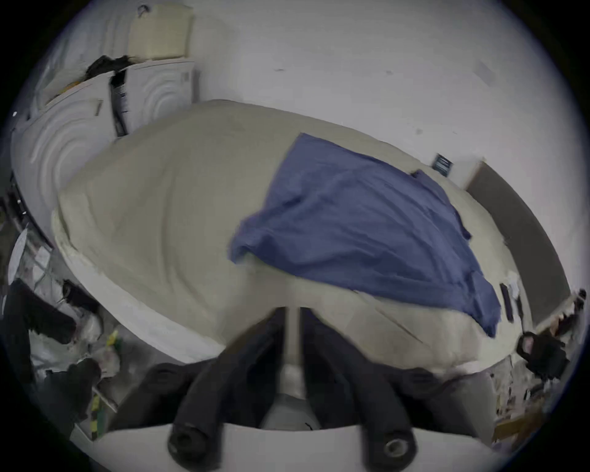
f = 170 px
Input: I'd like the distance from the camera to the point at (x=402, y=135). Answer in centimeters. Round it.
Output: 90cm
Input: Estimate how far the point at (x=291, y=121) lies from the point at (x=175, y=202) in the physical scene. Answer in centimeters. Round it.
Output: 64cm
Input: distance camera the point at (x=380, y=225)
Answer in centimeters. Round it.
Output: 30cm
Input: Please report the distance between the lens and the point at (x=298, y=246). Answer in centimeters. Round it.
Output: 24cm
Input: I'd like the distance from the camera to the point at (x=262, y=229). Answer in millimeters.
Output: 239mm
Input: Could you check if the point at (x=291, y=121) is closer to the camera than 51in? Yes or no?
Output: yes
